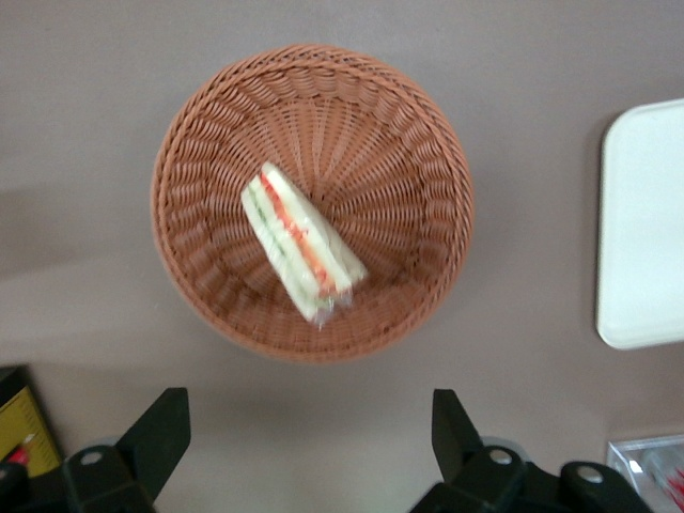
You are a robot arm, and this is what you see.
(1) For my lab report, what is the width of the basket located at column 192, row 278?
Solution: approximately 286 millimetres
(2) Work out whether the sandwich located at column 299, row 242 or the basket located at column 192, row 278 is the more distant one.
Solution: the basket
